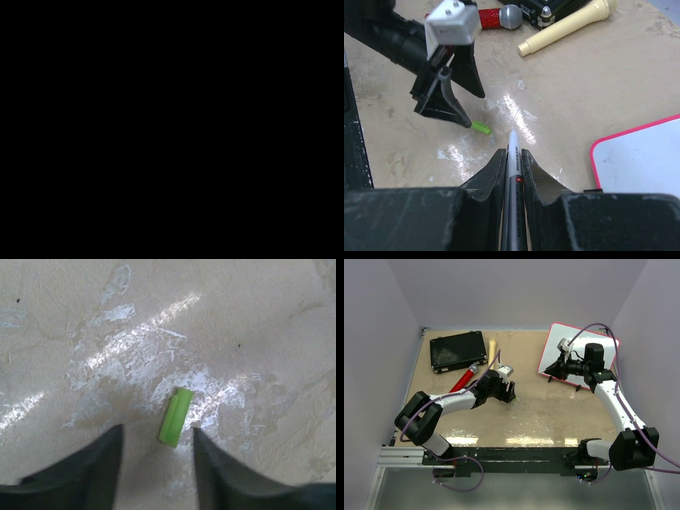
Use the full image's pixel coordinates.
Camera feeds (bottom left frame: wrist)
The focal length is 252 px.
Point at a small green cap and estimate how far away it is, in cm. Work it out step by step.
Location: (174, 416)
Edge pixels: (166, 443), (185, 388)
Size in pixels = √((185 - 166)² + (443 - 388)²) = 58 px
Physical size ≈ 4.1 cm
Distance from the camera = focal length × physical size / size in pixels = 252 × 4.1 / 58 = 17.8 cm
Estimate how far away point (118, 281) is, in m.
0.169
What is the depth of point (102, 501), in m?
0.102
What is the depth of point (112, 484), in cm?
11.7
